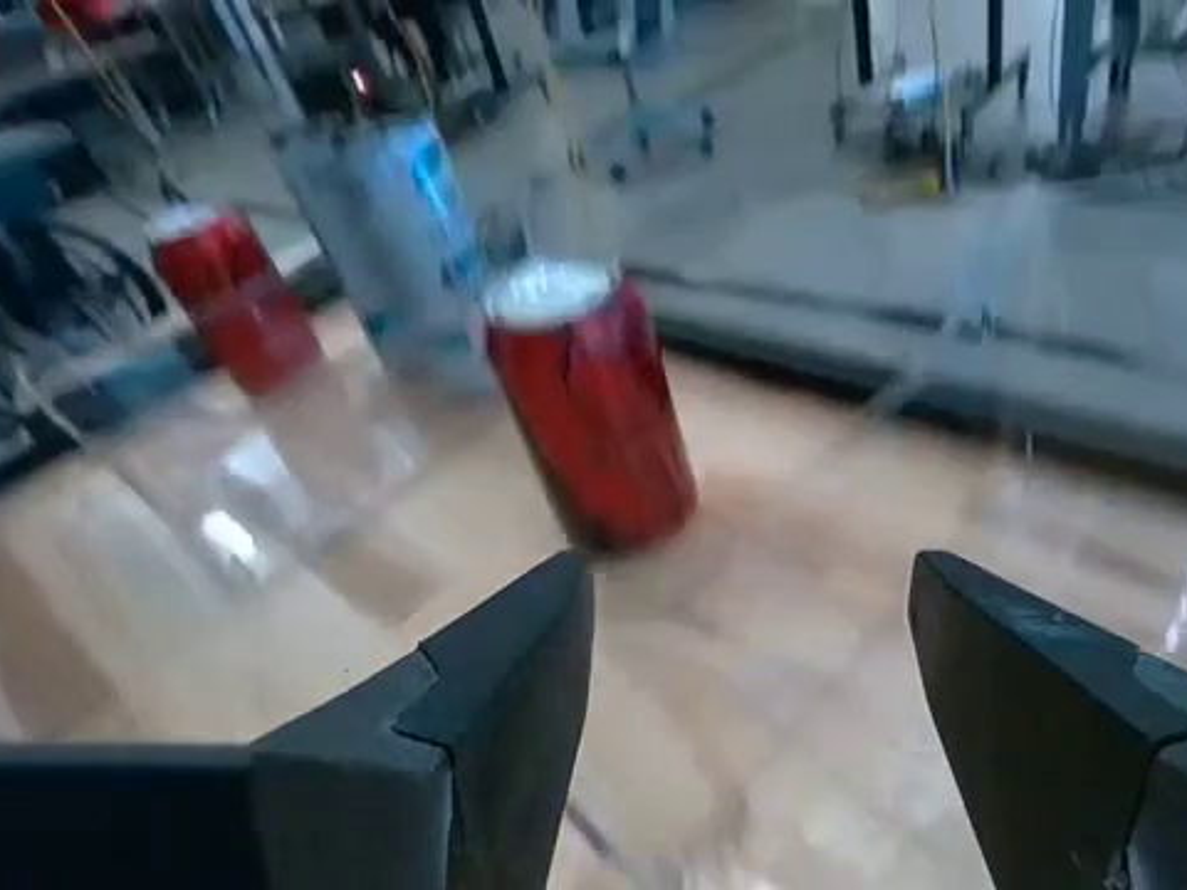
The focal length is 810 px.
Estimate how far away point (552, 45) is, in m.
3.252
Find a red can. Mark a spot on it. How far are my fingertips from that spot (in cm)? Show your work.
Where the fingertips would meet: at (755, 584), depth ≈ 10.9 cm
Red can: at (574, 349), depth ≈ 29.1 cm
Forward = object depth - fingertip depth = 29.1 - 10.9 = 18.2 cm
Right of the fingertips ≈ -4.7 cm
Down from the fingertips ≈ -5.4 cm
Straight-line distance = √(forward² + right² + down²) = √(18.2² + (-4.7)² + (-5.4)²) = 19.6 cm
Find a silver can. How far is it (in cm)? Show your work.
Position in the image: (372, 181)
Opposite edges: (349, 123), (446, 380)
Size in pixels = √((446 - 349)² + (380 - 123)²) = 275 px
Physical size ≈ 14.7 cm
Distance from the camera = focal length · physical size / size in pixels = 810 · 14.7 / 275 = 43.3 cm
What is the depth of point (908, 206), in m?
2.565
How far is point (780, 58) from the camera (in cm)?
417.9
